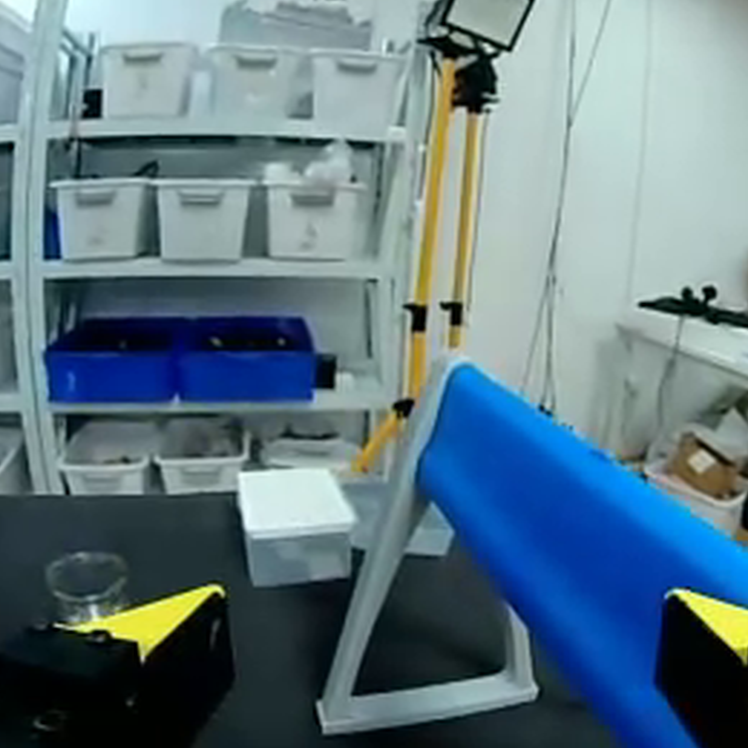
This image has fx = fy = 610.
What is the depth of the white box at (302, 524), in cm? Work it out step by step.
Physical size ≈ 10.6 cm
Edge pixels: (243, 531), (355, 518)
Apparent size = √((355 − 243)² + (531 − 518)²) = 113 px
Depth = focal length × physical size / apparent size = 610 × 10.6 / 113 = 57.2 cm
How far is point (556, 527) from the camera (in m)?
0.21
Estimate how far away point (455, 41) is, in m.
1.52
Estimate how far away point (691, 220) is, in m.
2.83
